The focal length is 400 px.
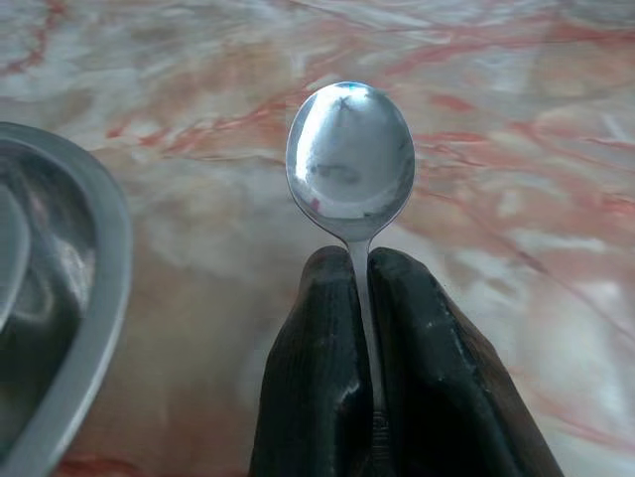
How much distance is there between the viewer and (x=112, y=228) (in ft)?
0.45

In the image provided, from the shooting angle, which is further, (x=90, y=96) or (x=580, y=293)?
(x=90, y=96)

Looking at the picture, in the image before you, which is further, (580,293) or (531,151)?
(531,151)

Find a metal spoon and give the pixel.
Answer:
(349, 158)

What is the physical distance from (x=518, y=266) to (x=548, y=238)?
2.2 cm

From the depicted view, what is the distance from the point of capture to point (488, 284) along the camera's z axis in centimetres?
14.0

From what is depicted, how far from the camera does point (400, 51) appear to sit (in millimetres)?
290

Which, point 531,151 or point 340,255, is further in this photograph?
point 531,151

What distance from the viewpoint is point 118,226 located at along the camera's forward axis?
142 millimetres

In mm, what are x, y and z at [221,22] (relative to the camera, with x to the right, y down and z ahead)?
(-79, -173, 330)

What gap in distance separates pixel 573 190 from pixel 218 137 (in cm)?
17.1

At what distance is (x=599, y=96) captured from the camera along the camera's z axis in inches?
9.61

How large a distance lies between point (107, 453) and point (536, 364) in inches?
4.68

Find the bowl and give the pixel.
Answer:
(69, 298)

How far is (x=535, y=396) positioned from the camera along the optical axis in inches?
4.40

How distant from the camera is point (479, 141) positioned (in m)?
0.21

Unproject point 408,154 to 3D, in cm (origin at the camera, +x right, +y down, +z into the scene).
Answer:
(2.9, -2.5, 12.7)

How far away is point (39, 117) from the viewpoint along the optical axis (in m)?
0.22

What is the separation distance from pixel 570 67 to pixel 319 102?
0.785 ft
